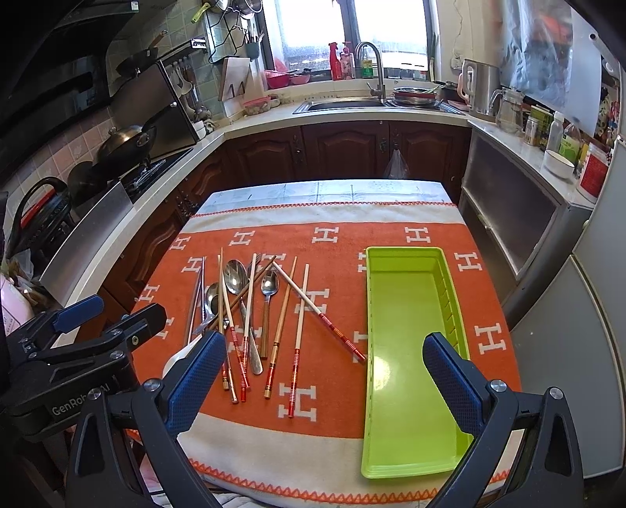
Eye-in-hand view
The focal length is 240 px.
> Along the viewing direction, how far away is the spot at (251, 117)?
117.3 cm.
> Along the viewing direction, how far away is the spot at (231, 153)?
111.4 cm.
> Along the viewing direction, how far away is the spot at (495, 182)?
75.7 cm.
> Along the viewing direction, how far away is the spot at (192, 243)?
57.7 cm.
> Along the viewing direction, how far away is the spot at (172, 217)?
74.8 cm.
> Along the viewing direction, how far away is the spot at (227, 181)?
113.5 cm.
